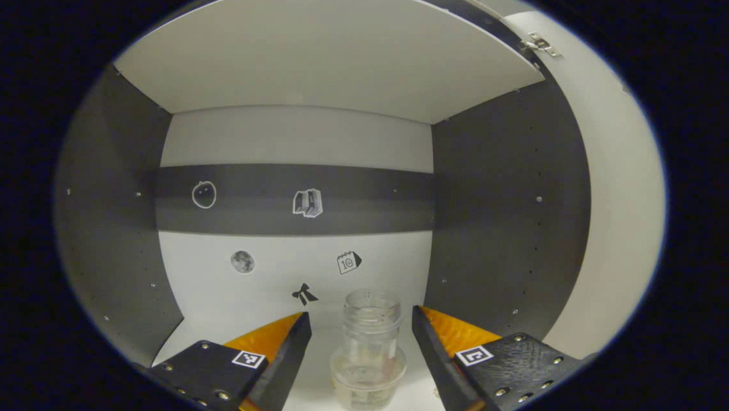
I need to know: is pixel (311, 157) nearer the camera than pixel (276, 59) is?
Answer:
no
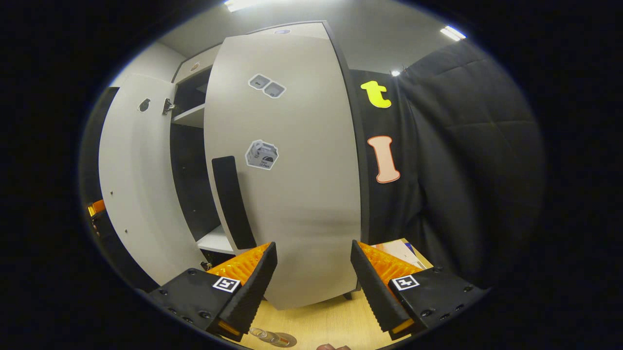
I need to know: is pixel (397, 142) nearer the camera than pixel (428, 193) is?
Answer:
no
